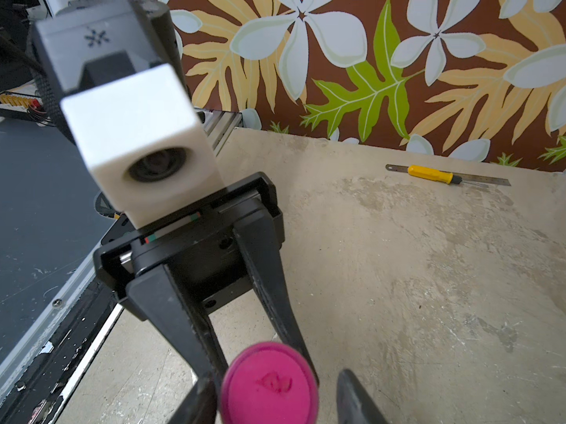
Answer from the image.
Laterally, the magenta lid lies away from the gripper tips by 0.002 metres left.
The scene depth at the magenta lid is 0.087 metres.
